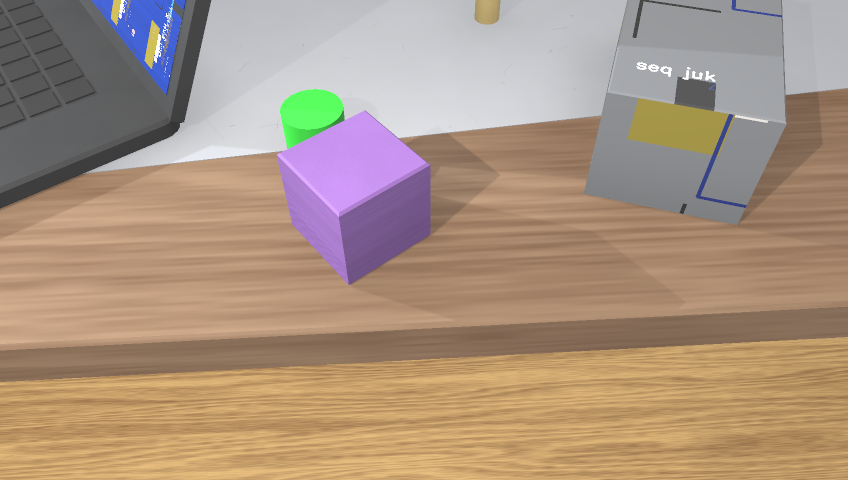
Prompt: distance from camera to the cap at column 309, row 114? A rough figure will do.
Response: The depth is 361 mm.

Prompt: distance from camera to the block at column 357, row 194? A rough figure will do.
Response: The depth is 290 mm.

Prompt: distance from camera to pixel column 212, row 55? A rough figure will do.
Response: The depth is 434 mm.

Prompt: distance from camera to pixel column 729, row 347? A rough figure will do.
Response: The depth is 1083 mm.

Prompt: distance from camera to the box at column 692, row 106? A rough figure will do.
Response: The depth is 299 mm.

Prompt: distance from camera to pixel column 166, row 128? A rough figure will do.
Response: The depth is 378 mm.

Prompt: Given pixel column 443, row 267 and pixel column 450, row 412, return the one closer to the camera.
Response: Pixel column 443, row 267, by the look of it.

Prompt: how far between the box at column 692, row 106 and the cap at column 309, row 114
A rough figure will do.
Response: Close to 183 mm.

